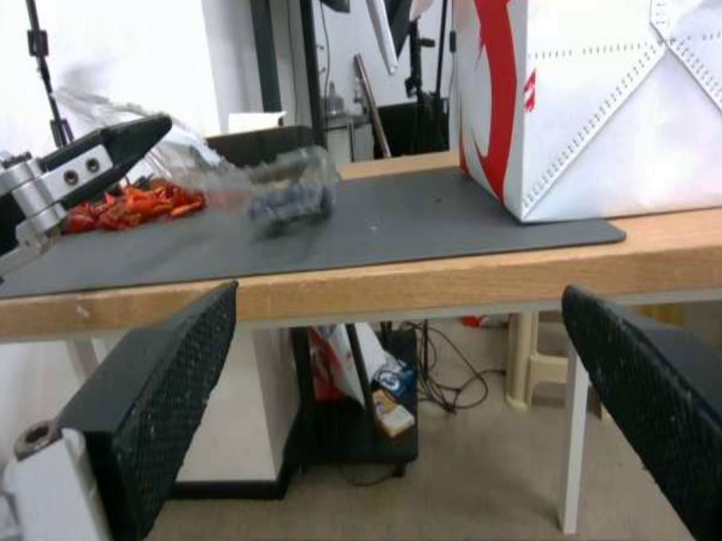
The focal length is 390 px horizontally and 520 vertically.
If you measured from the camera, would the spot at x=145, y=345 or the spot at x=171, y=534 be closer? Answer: the spot at x=145, y=345
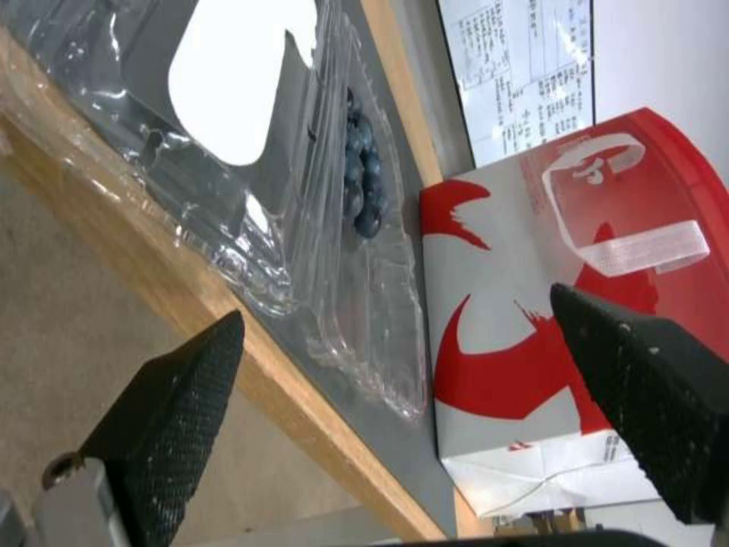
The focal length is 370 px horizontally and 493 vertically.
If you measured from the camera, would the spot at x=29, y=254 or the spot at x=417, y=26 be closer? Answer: the spot at x=29, y=254
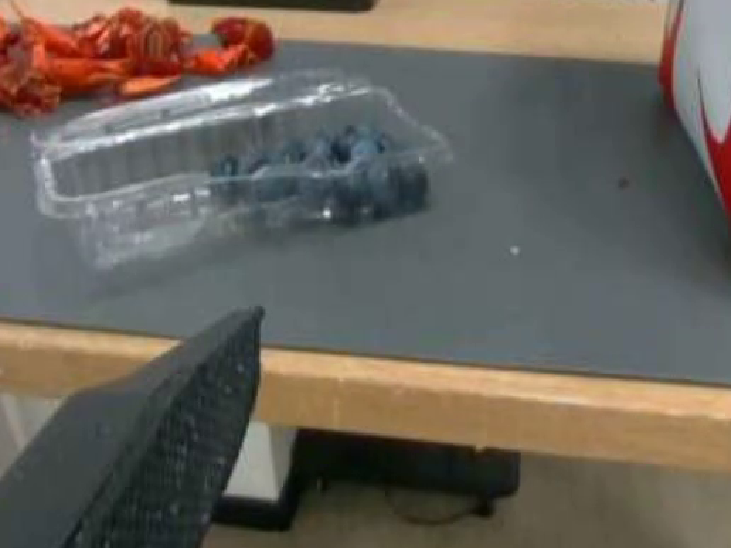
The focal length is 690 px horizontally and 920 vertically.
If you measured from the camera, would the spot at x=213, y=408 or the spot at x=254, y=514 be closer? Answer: the spot at x=213, y=408
